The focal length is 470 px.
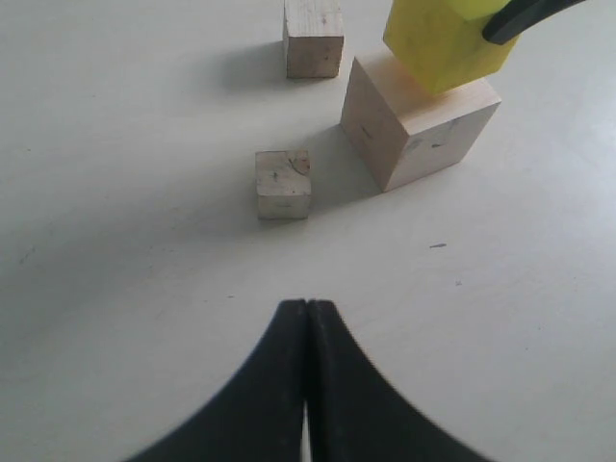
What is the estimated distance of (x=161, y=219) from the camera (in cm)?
36.6

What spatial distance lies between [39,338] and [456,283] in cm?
29.5

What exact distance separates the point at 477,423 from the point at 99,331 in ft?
0.850

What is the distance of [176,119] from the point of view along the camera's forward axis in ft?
1.349

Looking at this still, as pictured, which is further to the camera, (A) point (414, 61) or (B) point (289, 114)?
(B) point (289, 114)

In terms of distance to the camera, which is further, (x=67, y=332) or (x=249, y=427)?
(x=67, y=332)

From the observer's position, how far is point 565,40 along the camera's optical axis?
491 mm

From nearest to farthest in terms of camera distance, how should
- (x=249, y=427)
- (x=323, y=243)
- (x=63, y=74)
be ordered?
(x=249, y=427) → (x=323, y=243) → (x=63, y=74)

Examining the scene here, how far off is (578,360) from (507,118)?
0.215 meters

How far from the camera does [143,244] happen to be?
0.355 m

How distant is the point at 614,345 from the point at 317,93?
12.14 inches

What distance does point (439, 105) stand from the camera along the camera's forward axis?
0.334 m

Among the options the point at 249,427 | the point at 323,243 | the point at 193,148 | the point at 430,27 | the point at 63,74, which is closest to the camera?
the point at 249,427

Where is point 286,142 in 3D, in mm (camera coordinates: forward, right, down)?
(408, -17, -58)

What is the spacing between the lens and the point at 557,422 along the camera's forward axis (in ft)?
1.041

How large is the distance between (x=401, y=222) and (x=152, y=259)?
0.194 metres

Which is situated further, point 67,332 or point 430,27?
point 67,332

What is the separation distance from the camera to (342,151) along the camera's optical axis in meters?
0.408

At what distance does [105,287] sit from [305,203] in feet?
0.507

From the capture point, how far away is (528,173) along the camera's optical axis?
16.17 inches

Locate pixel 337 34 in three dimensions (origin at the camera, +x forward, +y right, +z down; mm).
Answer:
(404, 27, -149)

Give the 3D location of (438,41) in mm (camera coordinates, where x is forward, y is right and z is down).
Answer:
(280, 78, -98)

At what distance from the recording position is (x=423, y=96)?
33.6 centimetres
